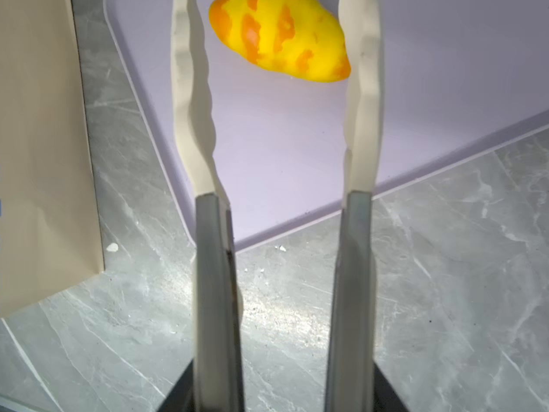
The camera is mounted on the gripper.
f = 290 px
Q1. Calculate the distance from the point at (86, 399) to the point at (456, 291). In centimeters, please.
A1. Approximately 38.9 cm.

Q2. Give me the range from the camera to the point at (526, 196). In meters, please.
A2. Approximately 0.233 m.

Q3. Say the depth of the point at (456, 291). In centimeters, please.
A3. Approximately 25.0 cm.

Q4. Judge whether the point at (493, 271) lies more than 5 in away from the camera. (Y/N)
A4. Y.

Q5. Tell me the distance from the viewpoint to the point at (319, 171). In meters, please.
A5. Approximately 0.257 m.

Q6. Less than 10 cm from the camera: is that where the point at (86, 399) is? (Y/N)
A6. N.

